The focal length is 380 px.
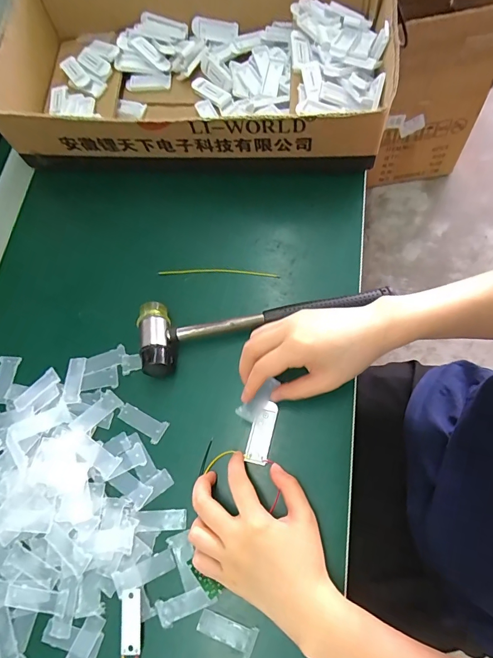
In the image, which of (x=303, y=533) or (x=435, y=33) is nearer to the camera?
(x=303, y=533)

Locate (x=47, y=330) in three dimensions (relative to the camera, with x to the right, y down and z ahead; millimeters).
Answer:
(-205, 4, 409)

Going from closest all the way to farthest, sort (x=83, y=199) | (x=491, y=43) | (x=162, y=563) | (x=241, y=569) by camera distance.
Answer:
(x=241, y=569), (x=162, y=563), (x=83, y=199), (x=491, y=43)

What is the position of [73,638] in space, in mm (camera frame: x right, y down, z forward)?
(-140, 251, 290)

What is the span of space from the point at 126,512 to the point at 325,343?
0.223 m

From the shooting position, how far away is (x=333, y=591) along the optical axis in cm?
26.2

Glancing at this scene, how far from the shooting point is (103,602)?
11.67 inches

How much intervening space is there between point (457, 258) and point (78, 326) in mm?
1224

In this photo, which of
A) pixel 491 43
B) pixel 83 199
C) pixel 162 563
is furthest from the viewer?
pixel 491 43

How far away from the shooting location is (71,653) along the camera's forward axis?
0.286 m

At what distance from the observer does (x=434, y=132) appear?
3.971 ft

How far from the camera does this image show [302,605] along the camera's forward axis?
25.0cm

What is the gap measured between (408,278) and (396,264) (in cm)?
6.1

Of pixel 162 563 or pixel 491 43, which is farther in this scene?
pixel 491 43

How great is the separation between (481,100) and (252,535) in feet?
4.665

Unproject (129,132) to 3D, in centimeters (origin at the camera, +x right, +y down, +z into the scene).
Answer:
(-11.9, -19.9, 42.3)

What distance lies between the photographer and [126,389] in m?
0.370

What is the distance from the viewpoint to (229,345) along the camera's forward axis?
0.375 meters

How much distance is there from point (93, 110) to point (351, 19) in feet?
1.049

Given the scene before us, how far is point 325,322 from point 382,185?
126.5cm

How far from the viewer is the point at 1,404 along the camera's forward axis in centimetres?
37.9

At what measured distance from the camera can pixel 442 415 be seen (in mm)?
433

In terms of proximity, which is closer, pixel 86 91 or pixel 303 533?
pixel 303 533
